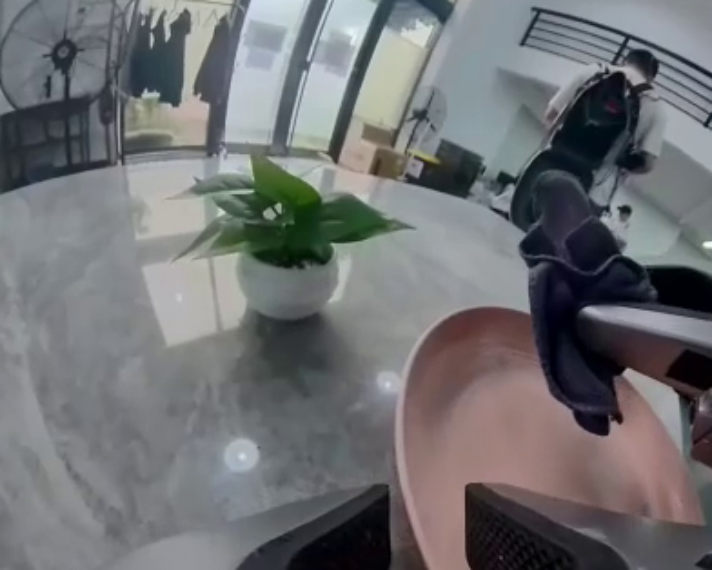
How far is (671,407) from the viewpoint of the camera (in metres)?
0.188

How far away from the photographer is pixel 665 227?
166.58 inches

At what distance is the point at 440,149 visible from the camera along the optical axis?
3.946 metres

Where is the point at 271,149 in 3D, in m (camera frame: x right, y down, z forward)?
(-1.086, -1.702, 3.496)

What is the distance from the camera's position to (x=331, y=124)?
367.3cm

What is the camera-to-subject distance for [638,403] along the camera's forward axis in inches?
5.39

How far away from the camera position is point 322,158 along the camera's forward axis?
3.893 metres

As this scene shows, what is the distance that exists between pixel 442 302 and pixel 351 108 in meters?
4.125

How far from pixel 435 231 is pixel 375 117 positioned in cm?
413.2

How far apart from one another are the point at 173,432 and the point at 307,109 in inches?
158.87

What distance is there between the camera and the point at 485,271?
33.9 centimetres

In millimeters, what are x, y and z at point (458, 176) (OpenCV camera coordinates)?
(1489, -1721, 4047)

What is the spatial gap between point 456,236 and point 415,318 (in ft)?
0.831

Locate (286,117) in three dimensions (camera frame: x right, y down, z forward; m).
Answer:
(-0.903, -2.051, 3.327)

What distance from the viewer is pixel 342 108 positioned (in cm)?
355.1

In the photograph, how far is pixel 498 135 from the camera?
475.8cm

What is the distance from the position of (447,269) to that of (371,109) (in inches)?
165.35

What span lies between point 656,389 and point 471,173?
4.528 meters
